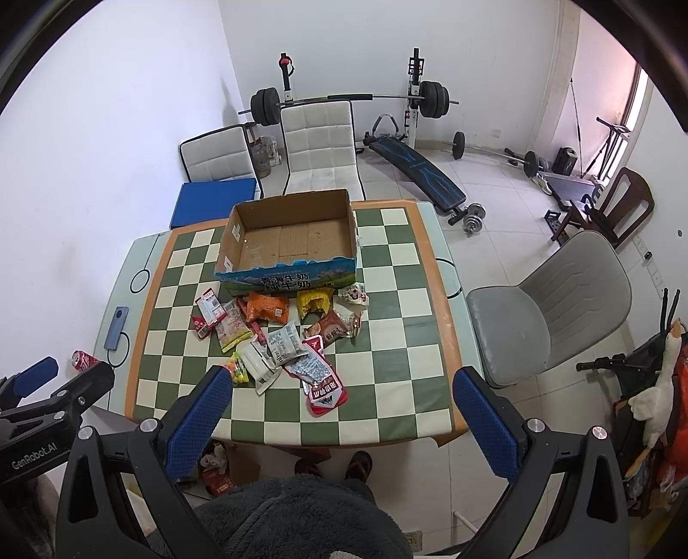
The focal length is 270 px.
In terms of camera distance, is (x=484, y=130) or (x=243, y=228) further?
(x=484, y=130)

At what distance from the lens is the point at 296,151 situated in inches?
60.50

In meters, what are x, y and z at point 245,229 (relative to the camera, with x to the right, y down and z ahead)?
(-0.330, -0.210, 0.864)

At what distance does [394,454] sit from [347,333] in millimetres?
866

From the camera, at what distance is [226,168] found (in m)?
1.39

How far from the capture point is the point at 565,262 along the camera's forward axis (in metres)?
0.80

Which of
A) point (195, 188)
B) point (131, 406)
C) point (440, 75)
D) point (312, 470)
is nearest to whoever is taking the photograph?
point (131, 406)

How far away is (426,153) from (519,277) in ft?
5.22

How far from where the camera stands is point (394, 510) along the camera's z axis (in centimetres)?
97.5

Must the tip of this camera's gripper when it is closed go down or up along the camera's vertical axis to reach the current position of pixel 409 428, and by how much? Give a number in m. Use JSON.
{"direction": "down", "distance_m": 0.308}

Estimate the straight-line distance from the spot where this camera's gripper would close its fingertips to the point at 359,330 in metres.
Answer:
0.60

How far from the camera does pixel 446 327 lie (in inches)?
28.19

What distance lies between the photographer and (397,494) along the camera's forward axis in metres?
1.02

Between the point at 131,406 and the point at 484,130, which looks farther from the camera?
the point at 484,130

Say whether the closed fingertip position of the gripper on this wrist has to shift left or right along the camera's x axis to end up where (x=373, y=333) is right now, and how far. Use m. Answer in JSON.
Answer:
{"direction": "right", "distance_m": 0.087}

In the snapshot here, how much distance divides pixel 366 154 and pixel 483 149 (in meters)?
1.35

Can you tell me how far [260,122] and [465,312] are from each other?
6.866 ft

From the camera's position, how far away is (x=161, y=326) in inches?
28.83

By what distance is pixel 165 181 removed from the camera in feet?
3.75

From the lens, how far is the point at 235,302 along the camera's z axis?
2.452 feet

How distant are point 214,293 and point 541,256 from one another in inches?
88.73

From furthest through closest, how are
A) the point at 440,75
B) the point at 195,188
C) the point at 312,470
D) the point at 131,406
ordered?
the point at 440,75 > the point at 195,188 > the point at 312,470 > the point at 131,406

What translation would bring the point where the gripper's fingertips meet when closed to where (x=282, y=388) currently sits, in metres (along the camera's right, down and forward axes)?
(-0.152, 0.217, 0.516)

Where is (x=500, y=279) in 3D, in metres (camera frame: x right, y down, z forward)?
(1.100, -0.072, 1.606)

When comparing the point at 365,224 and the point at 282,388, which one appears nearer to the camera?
the point at 282,388

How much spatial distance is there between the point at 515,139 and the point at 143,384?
372.4 cm

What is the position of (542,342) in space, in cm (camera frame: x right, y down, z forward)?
(92.6, 24.3, 94.9)
